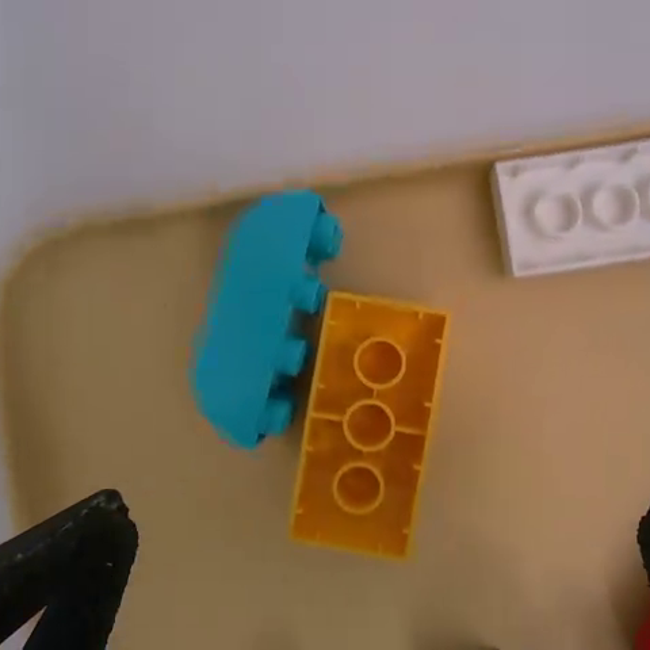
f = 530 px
(1) In a selfie-style mirrored version of this photo, is the shallow tan tray seen at column 615, row 385 on the left side? Return JSON.
Solution: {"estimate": "yes"}
(2) If a tool sweeps the white block seen at column 638, row 199 leftward in the camera image, does the white block seen at column 638, row 199 get closer to the orange-yellow block seen at column 379, row 358? Return JSON.
Solution: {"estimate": "yes"}
(3) If the orange-yellow block seen at column 379, row 358 and the curved turquoise plastic block seen at column 251, row 348 were packed in a box in reverse order from how the photo shows them, which side would the orange-yellow block seen at column 379, row 358 be on, left or right? Return JSON.
Solution: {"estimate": "left"}
(4) After rotating the photo 90 degrees counterclockwise, is the curved turquoise plastic block seen at column 251, row 348 higher or lower than the white block seen at column 638, row 199? Return JSON.
Solution: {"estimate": "lower"}
